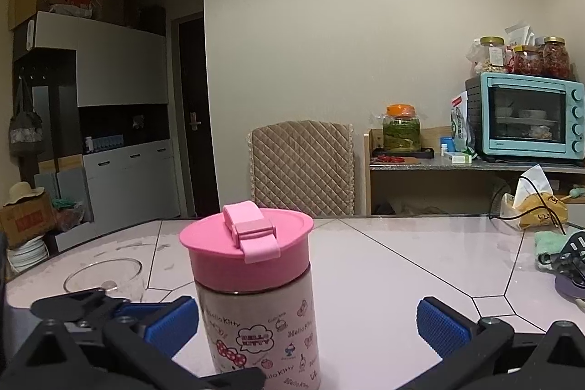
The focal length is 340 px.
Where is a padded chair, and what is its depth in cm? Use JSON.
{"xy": [302, 167], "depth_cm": 132.7}
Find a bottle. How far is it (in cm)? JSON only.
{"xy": [255, 314], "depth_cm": 20.3}
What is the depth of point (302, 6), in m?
1.270
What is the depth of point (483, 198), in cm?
126.2
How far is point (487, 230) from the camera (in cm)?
57.4
